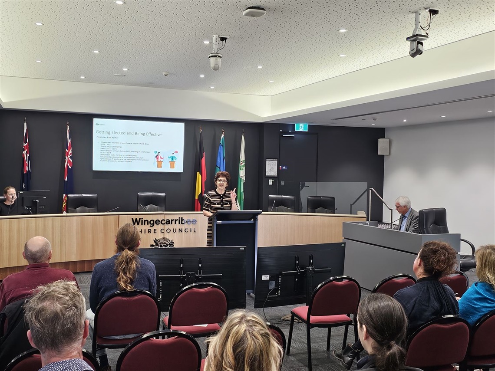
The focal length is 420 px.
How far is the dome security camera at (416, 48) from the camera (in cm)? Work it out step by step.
Endpoints: (414, 40), (414, 57)
Real size ~ 17.9 cm
Size in the image = 57 - 40 = 17 px
Depth = focal length * real size / size in the image = 420 * 17.9 / 17 = 442.2 cm
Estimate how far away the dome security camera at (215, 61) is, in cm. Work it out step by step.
Endpoints: (215, 52), (215, 70)
Real size ~ 22.2 cm
Size in the image = 70 - 52 = 18 px
Depth = focal length * real size / size in the image = 420 * 22.2 / 18 = 518.0 cm
